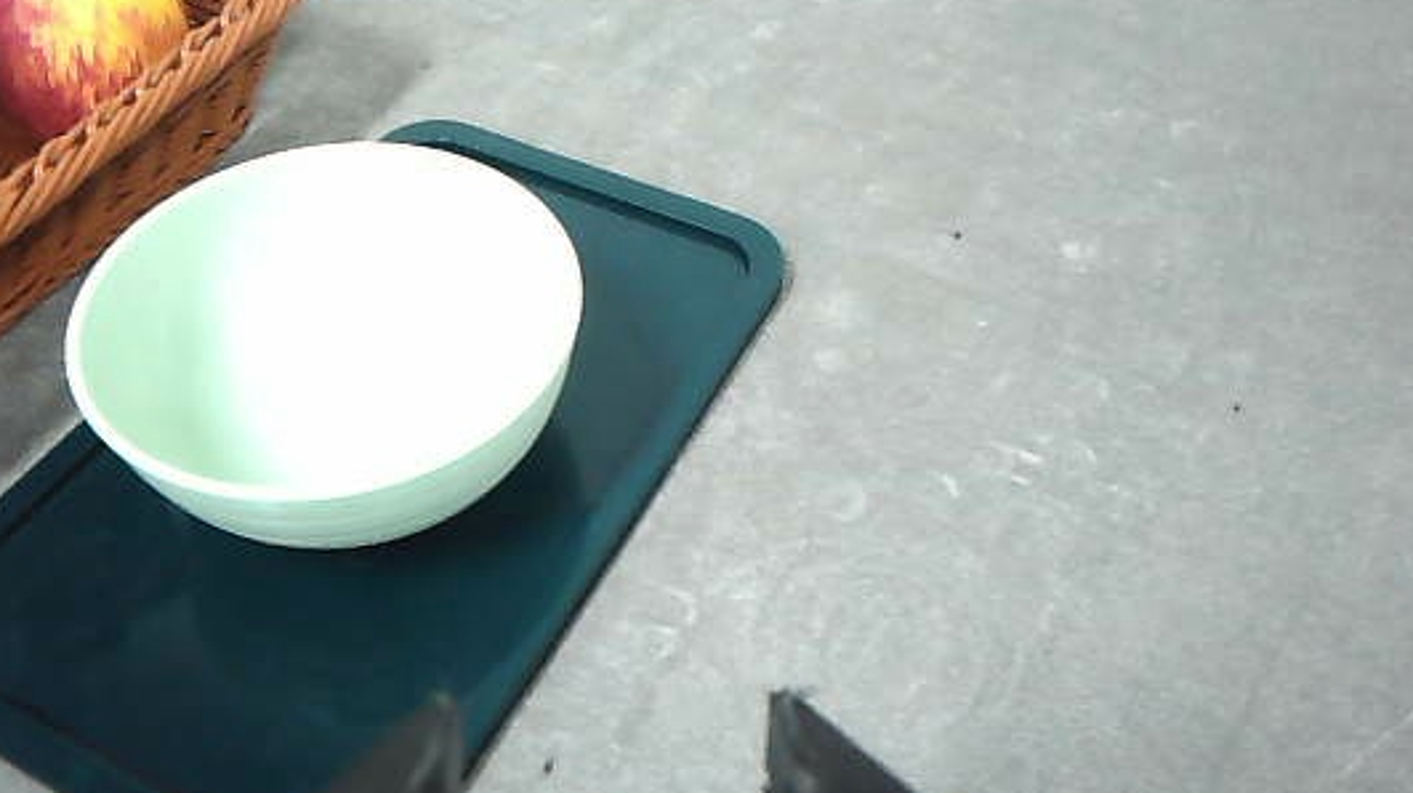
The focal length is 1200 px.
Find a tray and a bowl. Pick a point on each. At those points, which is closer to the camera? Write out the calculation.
Tray: pixel (187, 674), depth ≈ 31.5 cm
Bowl: pixel (323, 344), depth ≈ 36.6 cm
Depths: 31.5 < 36.6
Closer: tray
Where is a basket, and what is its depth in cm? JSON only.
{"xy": [19, 211], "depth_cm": 35.3}
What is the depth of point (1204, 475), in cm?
35.6
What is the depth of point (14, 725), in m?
0.302
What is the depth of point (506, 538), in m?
0.341
